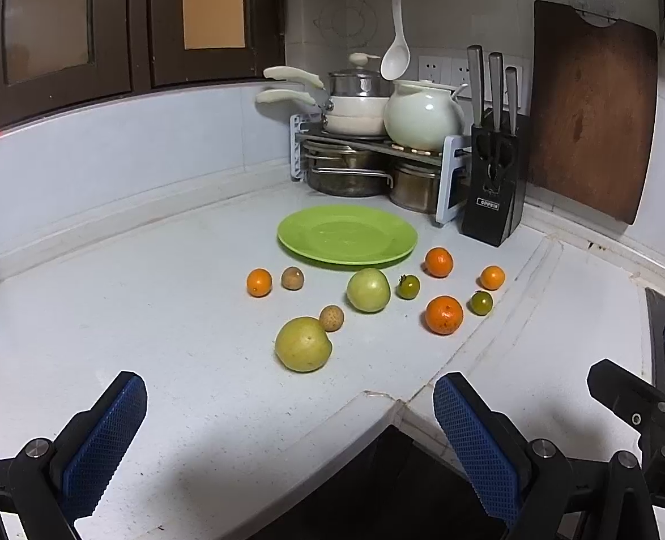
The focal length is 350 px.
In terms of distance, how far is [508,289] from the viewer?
45.3 centimetres

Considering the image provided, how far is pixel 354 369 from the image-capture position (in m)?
0.320

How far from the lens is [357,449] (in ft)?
0.856

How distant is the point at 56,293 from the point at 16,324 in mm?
83

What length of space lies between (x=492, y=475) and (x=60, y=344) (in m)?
0.429

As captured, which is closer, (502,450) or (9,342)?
(502,450)

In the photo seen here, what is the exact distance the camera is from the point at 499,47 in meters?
0.559

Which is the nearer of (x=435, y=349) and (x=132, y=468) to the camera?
(x=132, y=468)

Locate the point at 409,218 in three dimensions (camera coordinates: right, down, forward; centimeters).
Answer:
(14.9, -9.8, 65.8)

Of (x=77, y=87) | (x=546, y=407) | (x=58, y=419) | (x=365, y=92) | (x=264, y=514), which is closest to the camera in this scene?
(x=264, y=514)

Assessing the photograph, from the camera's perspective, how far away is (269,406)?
0.908ft

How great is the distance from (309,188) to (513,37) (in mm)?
591

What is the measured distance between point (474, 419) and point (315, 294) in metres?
0.352

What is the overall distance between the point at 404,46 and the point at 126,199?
646mm

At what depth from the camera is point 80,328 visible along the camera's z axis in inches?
13.17

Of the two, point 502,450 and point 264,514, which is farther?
point 264,514

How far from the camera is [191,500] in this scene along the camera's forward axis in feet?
0.630

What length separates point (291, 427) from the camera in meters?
0.260

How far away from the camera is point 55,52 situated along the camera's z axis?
0.396m

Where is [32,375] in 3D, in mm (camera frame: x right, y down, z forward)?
(-321, 116, 258)

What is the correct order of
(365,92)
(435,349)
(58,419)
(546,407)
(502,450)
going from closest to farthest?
(502,450) < (58,419) < (546,407) < (435,349) < (365,92)

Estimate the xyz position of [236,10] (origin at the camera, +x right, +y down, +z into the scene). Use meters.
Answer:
(-0.205, -0.621, 0.635)

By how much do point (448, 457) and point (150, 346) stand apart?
0.310 metres
